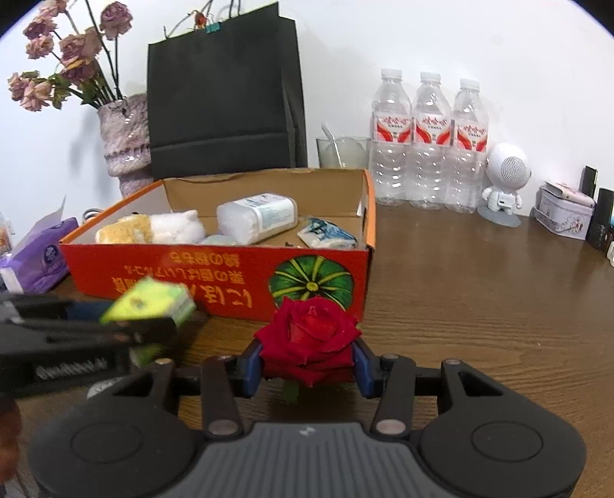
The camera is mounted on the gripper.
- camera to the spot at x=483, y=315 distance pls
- Close to 21.5 centimeters.
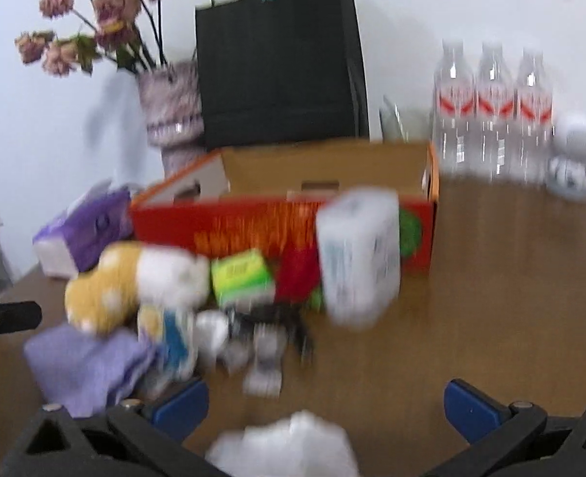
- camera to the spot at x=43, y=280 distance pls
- Close to 43.7 centimeters.
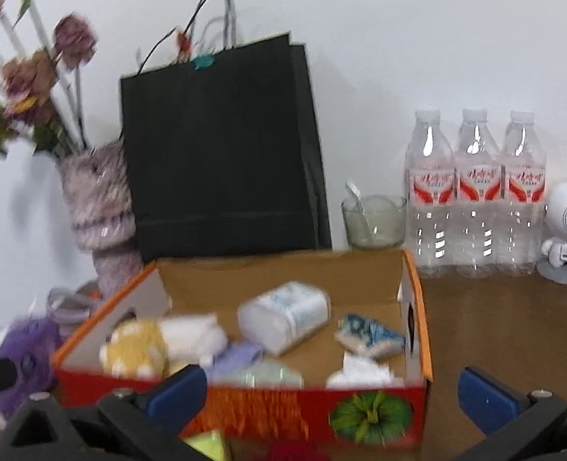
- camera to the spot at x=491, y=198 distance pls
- Close to 43.3 centimeters.
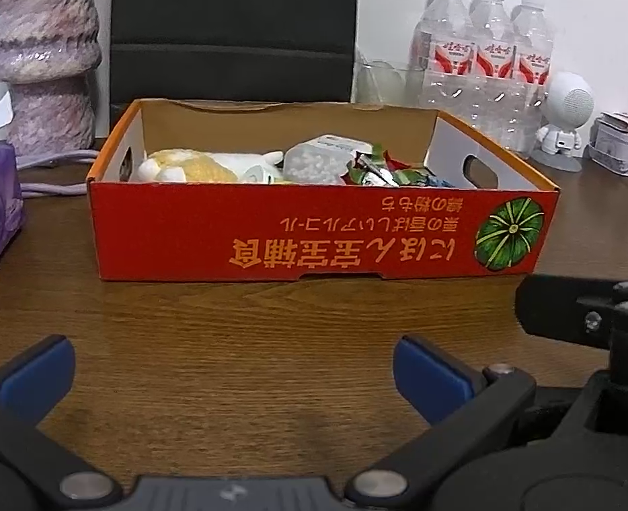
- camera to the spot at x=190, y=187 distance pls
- Close to 28.2 centimeters.
